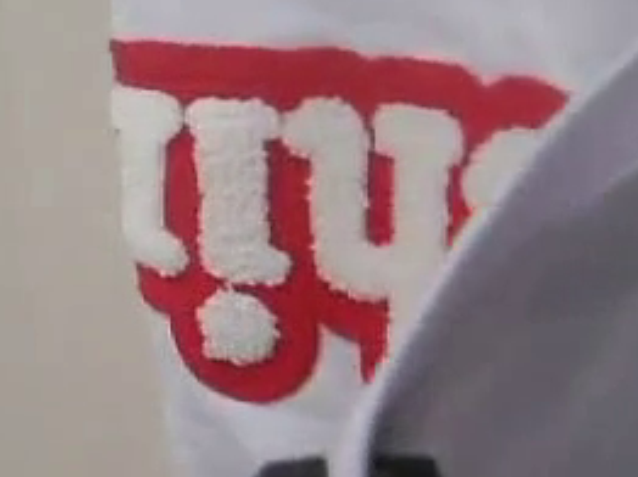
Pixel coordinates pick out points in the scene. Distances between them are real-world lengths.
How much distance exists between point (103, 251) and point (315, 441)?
120 mm

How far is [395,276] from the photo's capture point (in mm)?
264

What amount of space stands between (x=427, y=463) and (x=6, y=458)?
380 mm

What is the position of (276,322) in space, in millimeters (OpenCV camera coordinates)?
(-10, 20, 278)

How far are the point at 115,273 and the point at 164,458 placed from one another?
61 mm

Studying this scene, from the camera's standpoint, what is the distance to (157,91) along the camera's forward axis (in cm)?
28.4

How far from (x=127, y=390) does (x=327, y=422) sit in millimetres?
121

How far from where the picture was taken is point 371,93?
10.15 inches

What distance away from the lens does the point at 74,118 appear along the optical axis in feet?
1.208

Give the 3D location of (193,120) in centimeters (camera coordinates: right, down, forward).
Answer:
(-2.9, -2.7, 27.8)

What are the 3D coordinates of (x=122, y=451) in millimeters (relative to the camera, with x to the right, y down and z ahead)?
(-65, 71, 399)

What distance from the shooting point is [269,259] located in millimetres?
275

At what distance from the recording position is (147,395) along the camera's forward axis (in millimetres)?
379

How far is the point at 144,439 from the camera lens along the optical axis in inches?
15.23

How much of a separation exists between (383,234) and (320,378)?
4.0cm

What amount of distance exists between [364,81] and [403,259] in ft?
0.130

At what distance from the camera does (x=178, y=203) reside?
28.4 cm

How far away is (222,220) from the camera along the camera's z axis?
0.913 ft
